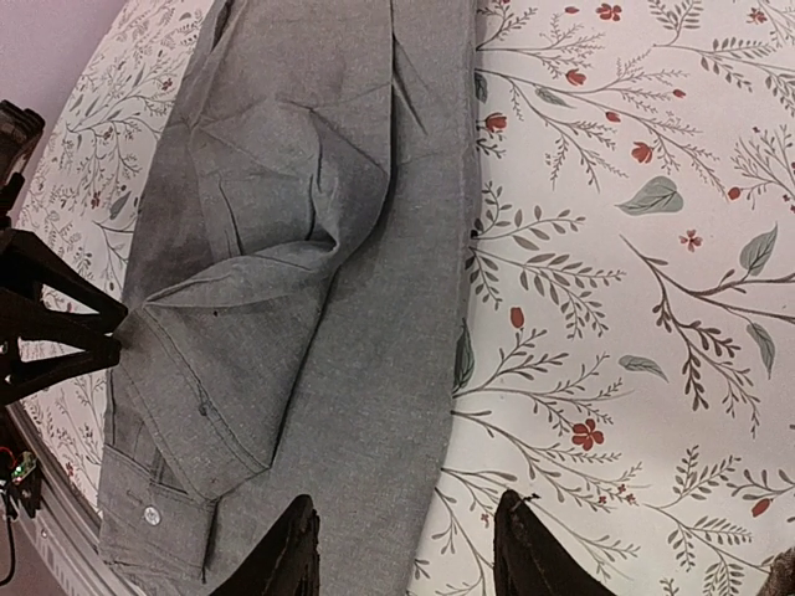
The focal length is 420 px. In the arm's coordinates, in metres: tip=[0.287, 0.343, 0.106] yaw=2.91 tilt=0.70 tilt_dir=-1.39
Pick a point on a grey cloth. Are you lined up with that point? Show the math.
Grey cloth: pixel (293, 286)
Spot straight below the gripper: (472, 448)
Offset right in the image ≈ -0.072 m
Offset up in the image ≈ 0.075 m
Image right, in the arm's axes = (cos(yaw), sin(yaw)) = (cos(2.91), sin(2.91)) = (-0.973, 0.230)
Image up, in the arm's axes = (-sin(yaw), cos(yaw)) = (-0.230, -0.973)
Move = offset right × image right + offset up × image up = -0.072 × (-0.973, 0.230) + 0.075 × (-0.230, -0.973) = (0.053, -0.090) m
New position = tip + move = (0.287, 0.343) + (0.053, -0.090) = (0.340, 0.253) m
Distance to move = √(0.053² + (-0.090)²) = 0.104 m
Lined up (within 0.02 m)? 0.104 ≥ 0.02, so no
